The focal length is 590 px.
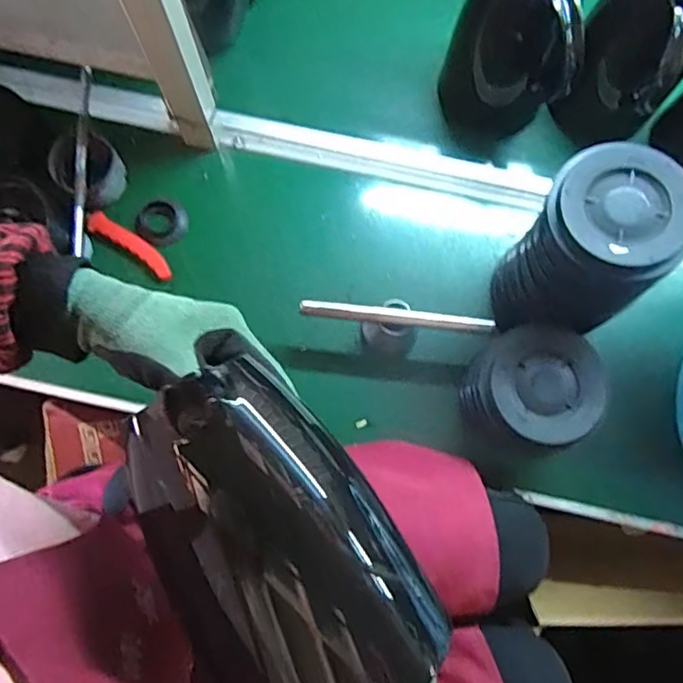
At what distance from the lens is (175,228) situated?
68.9cm

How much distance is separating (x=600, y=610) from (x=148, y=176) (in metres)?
0.719

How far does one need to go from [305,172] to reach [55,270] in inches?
16.42

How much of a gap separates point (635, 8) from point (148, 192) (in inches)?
22.08

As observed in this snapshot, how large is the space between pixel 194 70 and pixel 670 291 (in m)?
0.586

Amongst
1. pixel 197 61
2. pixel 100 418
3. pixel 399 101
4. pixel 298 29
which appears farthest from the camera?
pixel 298 29

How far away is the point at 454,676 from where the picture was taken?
0.514 metres

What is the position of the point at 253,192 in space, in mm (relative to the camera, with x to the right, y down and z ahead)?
(-107, -179, 716)

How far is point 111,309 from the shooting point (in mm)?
356

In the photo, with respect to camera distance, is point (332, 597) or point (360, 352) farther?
point (360, 352)

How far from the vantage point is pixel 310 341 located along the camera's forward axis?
678 millimetres

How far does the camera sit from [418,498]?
0.585m

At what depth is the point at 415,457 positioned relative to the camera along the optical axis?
1.997 ft

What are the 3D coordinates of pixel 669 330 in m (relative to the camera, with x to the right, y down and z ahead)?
(0.386, -0.013, 0.699)

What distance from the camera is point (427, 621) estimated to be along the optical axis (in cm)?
32.0

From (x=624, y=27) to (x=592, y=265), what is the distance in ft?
0.944

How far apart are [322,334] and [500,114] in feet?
1.142

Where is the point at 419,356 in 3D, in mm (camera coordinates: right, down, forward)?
(87, 17, 667)

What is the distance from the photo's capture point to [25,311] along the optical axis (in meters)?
0.346

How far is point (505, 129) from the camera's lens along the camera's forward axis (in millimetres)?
735

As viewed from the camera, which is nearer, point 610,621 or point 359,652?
point 359,652

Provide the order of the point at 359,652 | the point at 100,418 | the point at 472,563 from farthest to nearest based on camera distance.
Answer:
1. the point at 100,418
2. the point at 472,563
3. the point at 359,652

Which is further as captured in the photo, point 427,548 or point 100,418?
point 100,418
